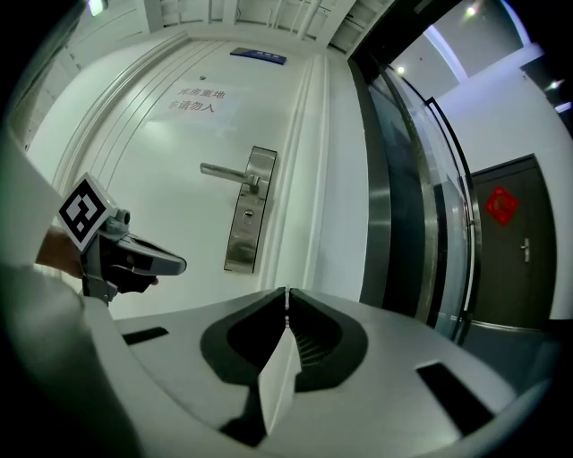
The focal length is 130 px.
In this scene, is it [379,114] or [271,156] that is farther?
[379,114]

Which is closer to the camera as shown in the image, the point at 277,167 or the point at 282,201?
the point at 282,201

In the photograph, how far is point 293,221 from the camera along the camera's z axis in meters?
0.311

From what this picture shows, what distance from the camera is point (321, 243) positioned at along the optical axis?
0.347 m

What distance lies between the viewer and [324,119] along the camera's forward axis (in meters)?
0.368

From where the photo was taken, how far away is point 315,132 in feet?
1.162

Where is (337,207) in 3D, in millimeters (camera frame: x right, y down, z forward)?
(143, -49, 372)

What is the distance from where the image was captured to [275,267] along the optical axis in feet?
0.962

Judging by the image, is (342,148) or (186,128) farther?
(342,148)

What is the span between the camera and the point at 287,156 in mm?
337

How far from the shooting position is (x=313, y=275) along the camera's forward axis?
0.964 ft

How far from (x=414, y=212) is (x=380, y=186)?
0.132m

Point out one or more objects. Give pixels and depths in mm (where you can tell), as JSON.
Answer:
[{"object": "flat white key", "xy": [278, 380]}, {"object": "door lock", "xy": [248, 208], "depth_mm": 314}]

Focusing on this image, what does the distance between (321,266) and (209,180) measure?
14.39 inches

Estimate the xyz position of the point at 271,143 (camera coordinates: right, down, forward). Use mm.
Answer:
(-48, -240, 363)

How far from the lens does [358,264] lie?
373 millimetres

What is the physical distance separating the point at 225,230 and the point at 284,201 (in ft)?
0.516

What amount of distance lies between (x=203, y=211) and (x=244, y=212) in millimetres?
103
